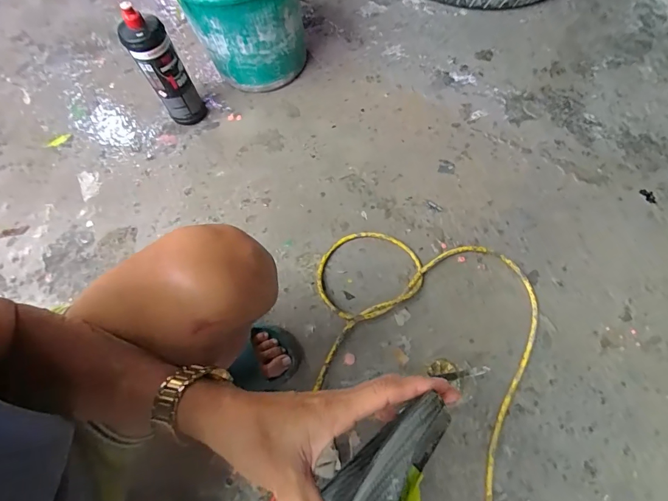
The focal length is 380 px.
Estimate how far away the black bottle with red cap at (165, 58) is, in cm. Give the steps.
Edge pixels: (120, 2), (201, 121)
Actual size ≈ 30.5 cm
Size in pixels = √((201 - 120)² + (121 - 2)²) = 144 px
Distance = focal length · actual size / size in pixels = 380 · 30.5 / 144 = 80.5 cm
